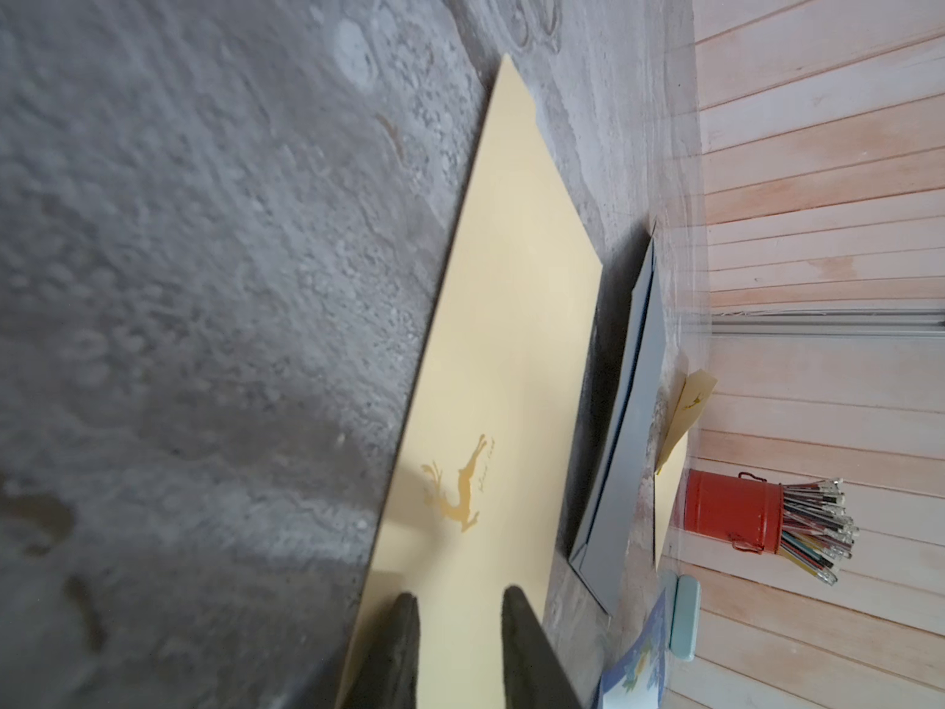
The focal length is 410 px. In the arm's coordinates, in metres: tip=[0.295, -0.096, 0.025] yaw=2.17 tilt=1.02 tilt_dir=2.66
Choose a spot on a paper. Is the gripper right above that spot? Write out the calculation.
Paper: pixel (480, 471)
Where the gripper would land: (426, 592)
Error right in the picture ≈ 0.025 m
Error up in the picture ≈ 0.022 m
Picture right, in the arm's axes = (cos(yaw), sin(yaw)) = (cos(2.17), sin(2.17)) = (-0.564, 0.826)
Picture up, in the arm's axes = (-sin(yaw), cos(yaw)) = (-0.826, -0.564)
Move = error right × picture right + error up × picture up = 0.025 × (-0.564, 0.826) + 0.022 × (-0.826, -0.564) = (-0.032, 0.008) m
Target = tip + move = (0.295, -0.096) + (-0.032, 0.008) = (0.263, -0.088) m
Distance to move = √((-0.032)² + 0.008²) = 0.033 m
Lined up (within 0.02 m)? 0.033 ≥ 0.02, so no
